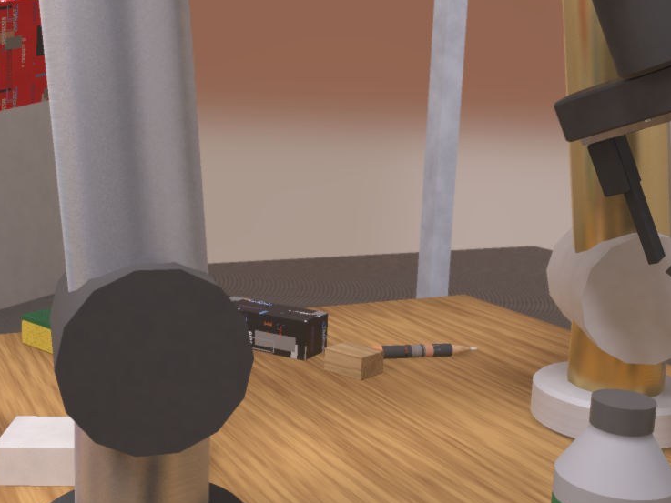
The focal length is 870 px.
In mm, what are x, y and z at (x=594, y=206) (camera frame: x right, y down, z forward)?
(203, -36, 685)

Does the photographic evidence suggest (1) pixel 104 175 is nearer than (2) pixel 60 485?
Yes

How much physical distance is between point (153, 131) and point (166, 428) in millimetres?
138

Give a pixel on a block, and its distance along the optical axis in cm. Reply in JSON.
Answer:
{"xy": [354, 360], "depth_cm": 82.4}

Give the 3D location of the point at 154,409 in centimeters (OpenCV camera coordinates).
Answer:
(-8.4, 7.3, 40.6)

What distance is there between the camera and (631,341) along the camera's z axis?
673 millimetres

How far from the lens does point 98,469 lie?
428 millimetres

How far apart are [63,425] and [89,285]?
24.4 cm

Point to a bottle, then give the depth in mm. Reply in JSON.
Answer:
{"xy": [615, 466], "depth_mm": 403}

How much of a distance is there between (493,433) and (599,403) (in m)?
0.302

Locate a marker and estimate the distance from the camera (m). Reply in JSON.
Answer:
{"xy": [421, 350], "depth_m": 0.900}

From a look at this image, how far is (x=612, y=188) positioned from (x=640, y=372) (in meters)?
0.185

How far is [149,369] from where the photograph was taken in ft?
1.318

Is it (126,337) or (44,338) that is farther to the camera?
(44,338)

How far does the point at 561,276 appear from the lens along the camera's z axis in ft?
2.389

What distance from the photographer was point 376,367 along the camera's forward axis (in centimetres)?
83.8

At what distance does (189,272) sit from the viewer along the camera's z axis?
403 mm

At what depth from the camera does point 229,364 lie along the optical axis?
414 millimetres

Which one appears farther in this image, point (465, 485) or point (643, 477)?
point (465, 485)

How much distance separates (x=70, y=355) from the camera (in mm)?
389
